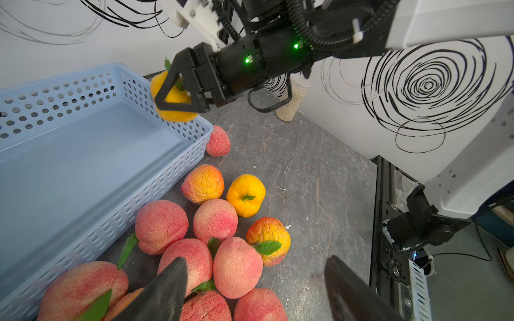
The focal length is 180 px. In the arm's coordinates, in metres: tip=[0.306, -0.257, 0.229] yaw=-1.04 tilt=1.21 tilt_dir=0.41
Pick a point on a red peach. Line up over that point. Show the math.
Red peach: at (161, 220)
Going straight down, the gripper lands at: (210, 302)
Gap right in the picture ≈ -0.080 m
Gap up in the picture ≈ 0.081 m
Picture right, in the arm's axes = (cos(yaw), sin(yaw)) = (cos(-1.04), sin(-1.04)) = (0.506, -0.862)
Picture up, in the arm's axes = (-sin(yaw), cos(yaw)) = (0.862, 0.506)
Move = gap right × picture right + gap up × picture up = -0.080 × (0.506, -0.862) + 0.081 × (0.862, 0.506) = (0.029, 0.110) m
Goal = tip + move = (0.306, -0.257) + (0.029, 0.110) = (0.335, -0.147) m
Distance to move = √(0.029² + 0.110²) = 0.114 m
Already lined up (within 0.02 m)? 0.114 ≥ 0.02, so no
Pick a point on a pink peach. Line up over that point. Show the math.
Pink peach: at (215, 221)
Going straight down, the gripper lands at: (210, 302)
Gap right in the picture ≈ -0.010 m, ignoring height (the point only appears right of the landing spot because of the viewpoint)
Gap up in the picture ≈ 0.088 m
Picture right, in the arm's axes = (cos(yaw), sin(yaw)) = (cos(-1.04), sin(-1.04)) = (0.506, -0.862)
Picture up, in the arm's axes = (-sin(yaw), cos(yaw)) = (0.862, 0.506)
Move = gap right × picture right + gap up × picture up = -0.010 × (0.506, -0.862) + 0.088 × (0.862, 0.506) = (0.071, 0.053) m
Goal = tip + move = (0.306, -0.257) + (0.071, 0.053) = (0.377, -0.204) m
Distance to move = √(0.071² + 0.053²) = 0.089 m
Already lined up (within 0.02 m)? 0.089 ≥ 0.02, so no
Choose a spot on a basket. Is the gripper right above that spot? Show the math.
Basket: at (93, 157)
Going straight down, the gripper lands at: (210, 302)
Gap right in the picture ≈ -0.234 m
Gap up in the picture ≈ 0.195 m
Picture right, in the arm's axes = (cos(yaw), sin(yaw)) = (cos(-1.04), sin(-1.04)) = (0.506, -0.862)
Picture up, in the arm's axes = (-sin(yaw), cos(yaw)) = (0.862, 0.506)
Move = gap right × picture right + gap up × picture up = -0.234 × (0.506, -0.862) + 0.195 × (0.862, 0.506) = (0.050, 0.300) m
Goal = tip + move = (0.306, -0.257) + (0.050, 0.300) = (0.356, 0.043) m
Distance to move = √(0.050² + 0.300²) = 0.304 m
Lined up (within 0.02 m)? 0.304 ≥ 0.02, so no
